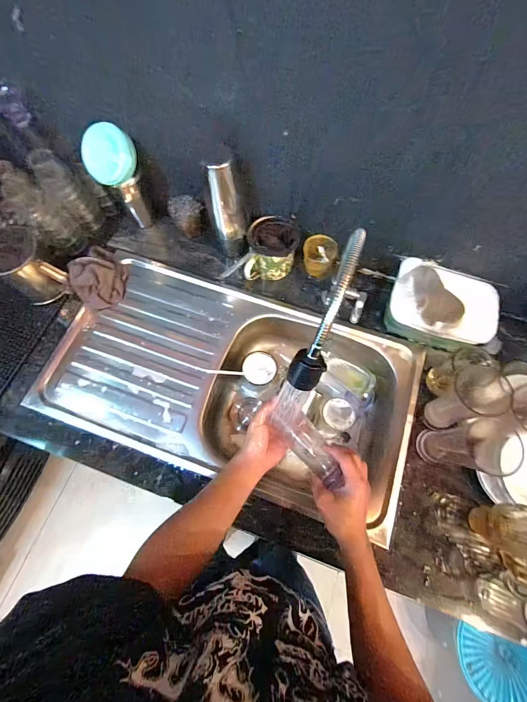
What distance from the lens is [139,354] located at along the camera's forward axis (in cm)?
67.9

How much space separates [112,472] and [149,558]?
245 mm

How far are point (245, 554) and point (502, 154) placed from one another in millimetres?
813

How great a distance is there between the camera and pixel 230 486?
49.3 cm

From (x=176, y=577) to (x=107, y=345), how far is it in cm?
46.7

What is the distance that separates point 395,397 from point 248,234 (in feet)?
1.52

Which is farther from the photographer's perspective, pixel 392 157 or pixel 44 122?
pixel 44 122

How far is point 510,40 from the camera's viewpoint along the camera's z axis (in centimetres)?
44.0

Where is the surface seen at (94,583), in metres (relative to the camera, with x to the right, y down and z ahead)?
(-0.214, 0.295, 0.402)

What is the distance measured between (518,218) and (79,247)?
0.90m

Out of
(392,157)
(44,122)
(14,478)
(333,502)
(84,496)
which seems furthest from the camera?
(84,496)

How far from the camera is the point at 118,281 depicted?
28.43 inches

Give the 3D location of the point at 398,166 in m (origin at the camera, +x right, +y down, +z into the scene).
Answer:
(0.256, -0.349, 0.600)

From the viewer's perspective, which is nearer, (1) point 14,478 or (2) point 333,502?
(2) point 333,502

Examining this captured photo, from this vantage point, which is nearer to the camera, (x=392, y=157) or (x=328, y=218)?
(x=392, y=157)

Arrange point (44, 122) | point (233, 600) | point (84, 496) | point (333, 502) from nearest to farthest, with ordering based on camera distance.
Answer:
point (233, 600), point (333, 502), point (44, 122), point (84, 496)

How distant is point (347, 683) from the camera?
11.36 inches

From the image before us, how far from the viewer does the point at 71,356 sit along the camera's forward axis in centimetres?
67.7

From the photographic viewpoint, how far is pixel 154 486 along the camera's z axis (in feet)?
1.93

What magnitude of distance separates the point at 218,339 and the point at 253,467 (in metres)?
0.29

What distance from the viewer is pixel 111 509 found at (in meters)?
1.51

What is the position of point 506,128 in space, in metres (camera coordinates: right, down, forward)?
(0.380, -0.348, 0.496)

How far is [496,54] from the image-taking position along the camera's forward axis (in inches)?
17.86
